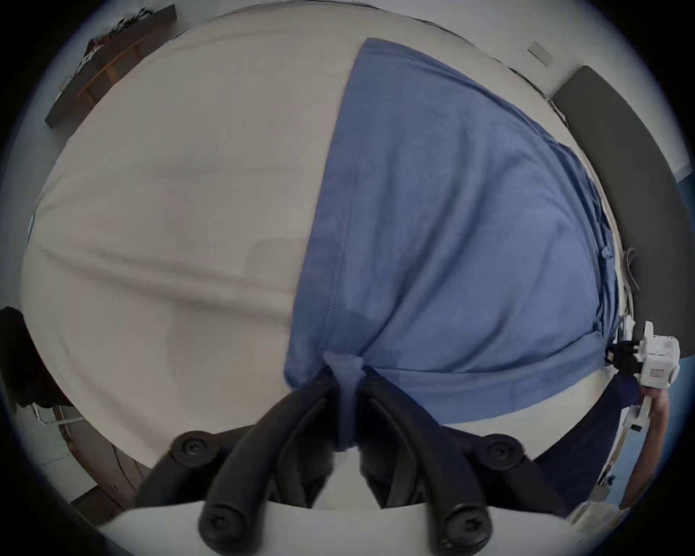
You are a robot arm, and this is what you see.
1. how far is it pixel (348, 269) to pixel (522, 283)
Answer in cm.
12.8 centimeters
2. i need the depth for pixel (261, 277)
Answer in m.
0.105 meters
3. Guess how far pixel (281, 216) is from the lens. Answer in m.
0.109 meters
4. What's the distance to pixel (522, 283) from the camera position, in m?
0.115 meters
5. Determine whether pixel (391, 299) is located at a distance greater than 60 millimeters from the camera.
yes
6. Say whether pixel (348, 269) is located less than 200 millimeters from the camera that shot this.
yes
